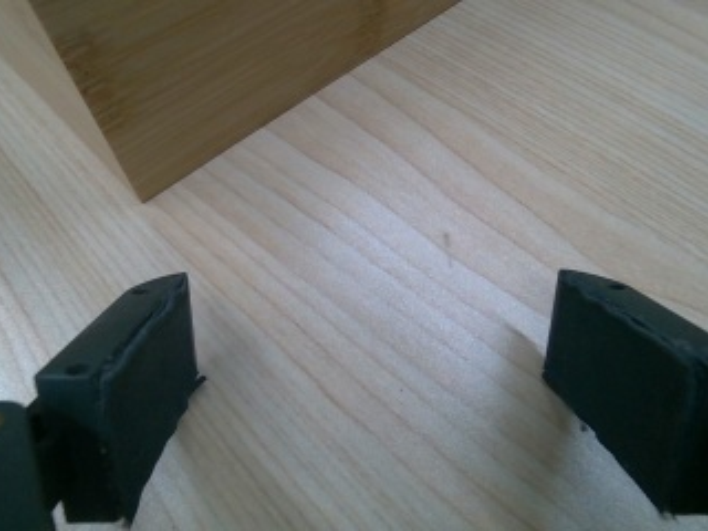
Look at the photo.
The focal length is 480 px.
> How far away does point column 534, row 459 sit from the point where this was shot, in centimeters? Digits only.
9.5
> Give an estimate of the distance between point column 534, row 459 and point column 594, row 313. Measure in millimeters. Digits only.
36
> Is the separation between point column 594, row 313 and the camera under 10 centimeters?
yes
